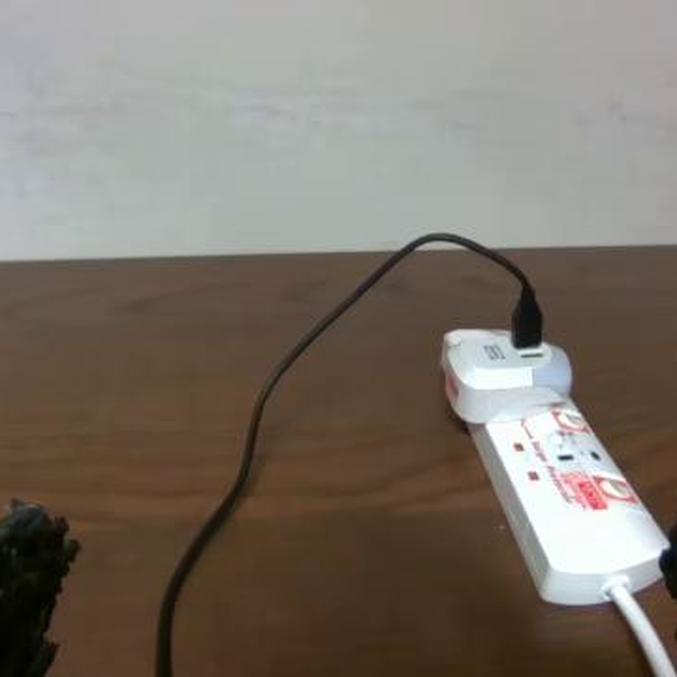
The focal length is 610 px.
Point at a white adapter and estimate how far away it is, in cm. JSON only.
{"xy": [587, 533], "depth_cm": 27.9}
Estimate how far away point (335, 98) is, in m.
0.556
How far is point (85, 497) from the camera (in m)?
0.332
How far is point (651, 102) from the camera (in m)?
0.585
